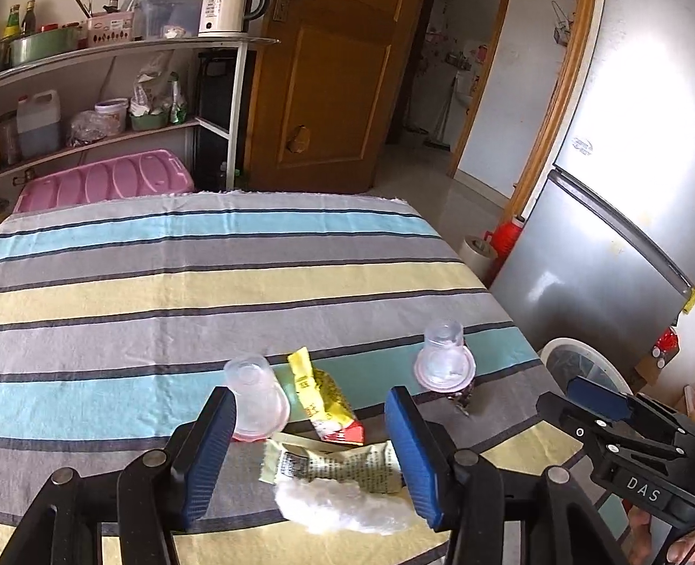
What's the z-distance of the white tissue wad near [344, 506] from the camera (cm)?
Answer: 13.1 centimeters
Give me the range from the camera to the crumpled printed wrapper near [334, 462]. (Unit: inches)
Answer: 6.2 inches
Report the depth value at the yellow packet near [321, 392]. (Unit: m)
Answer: 0.175 meters
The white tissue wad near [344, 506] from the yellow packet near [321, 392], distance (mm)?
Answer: 64 millimeters
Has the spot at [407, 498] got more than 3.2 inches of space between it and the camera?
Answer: yes
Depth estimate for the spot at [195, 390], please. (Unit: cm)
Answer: 18.3 centimeters
